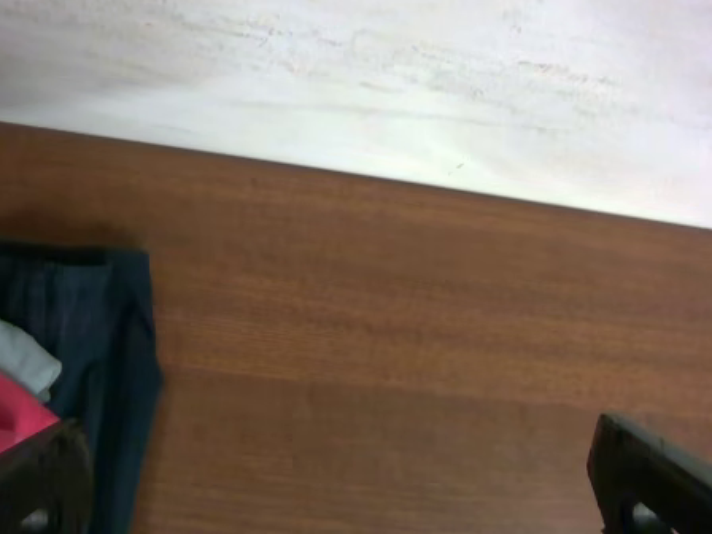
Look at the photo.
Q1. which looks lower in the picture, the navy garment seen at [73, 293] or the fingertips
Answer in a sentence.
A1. In the picture, the fingertips appear lower than the navy garment seen at [73, 293].

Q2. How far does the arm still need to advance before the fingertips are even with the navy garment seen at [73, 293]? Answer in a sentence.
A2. The forward distance from the fingertips along the gripper's axis to the navy garment seen at [73, 293] is 18 cm.

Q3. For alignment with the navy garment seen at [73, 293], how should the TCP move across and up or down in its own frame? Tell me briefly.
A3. The gripper should go 15 cm left and 7 cm down.

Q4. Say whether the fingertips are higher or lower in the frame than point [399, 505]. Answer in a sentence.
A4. In the frame, the fingertips appear higher than point [399, 505].

